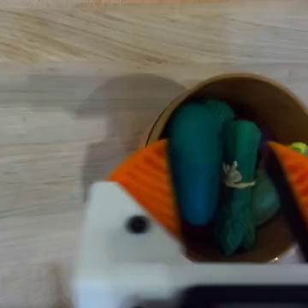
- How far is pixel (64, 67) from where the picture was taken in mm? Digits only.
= 297
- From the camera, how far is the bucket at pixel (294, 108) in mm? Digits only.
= 259
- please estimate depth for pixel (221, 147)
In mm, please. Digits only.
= 243
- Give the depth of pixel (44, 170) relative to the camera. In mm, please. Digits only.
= 285
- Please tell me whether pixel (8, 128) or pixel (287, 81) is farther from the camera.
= pixel (287, 81)
